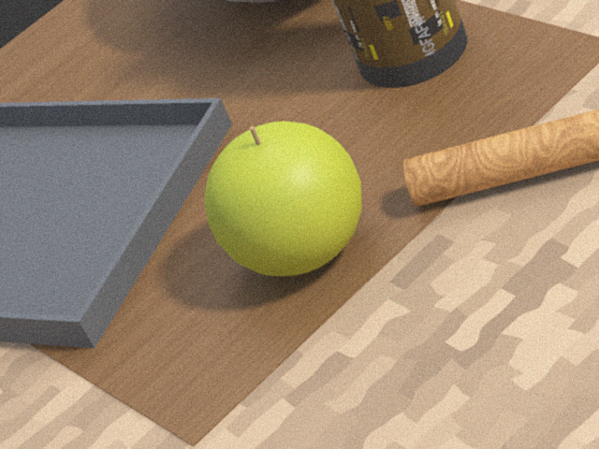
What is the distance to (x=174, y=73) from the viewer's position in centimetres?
103.9

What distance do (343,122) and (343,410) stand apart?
0.223m

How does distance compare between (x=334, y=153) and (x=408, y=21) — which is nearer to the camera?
(x=334, y=153)

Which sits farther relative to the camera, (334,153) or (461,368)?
(334,153)

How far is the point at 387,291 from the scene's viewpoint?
2.690 ft

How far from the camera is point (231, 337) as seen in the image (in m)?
0.831

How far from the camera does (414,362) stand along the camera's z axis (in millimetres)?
776

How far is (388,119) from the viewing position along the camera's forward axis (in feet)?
3.039

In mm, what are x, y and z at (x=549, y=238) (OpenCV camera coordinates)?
(122, 7, 810)

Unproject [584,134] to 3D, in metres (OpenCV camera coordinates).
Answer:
(0.141, -0.045, 0.823)

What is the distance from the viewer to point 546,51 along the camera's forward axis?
0.925m

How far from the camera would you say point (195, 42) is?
1059 millimetres

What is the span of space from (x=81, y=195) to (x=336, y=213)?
0.211m

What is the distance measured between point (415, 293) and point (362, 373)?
5.5 cm

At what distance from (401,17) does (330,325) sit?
0.644 feet

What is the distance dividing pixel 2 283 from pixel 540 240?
307 millimetres

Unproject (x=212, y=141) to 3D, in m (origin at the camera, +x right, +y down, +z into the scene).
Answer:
(-0.050, -0.048, 0.956)

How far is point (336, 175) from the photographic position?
2.668 feet

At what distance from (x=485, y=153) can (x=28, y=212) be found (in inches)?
11.31

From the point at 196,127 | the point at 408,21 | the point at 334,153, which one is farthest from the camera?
the point at 196,127

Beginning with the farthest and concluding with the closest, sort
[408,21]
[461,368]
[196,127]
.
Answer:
[196,127] → [408,21] → [461,368]

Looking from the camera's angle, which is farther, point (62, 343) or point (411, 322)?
point (62, 343)

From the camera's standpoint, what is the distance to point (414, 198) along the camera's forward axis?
2.775 feet
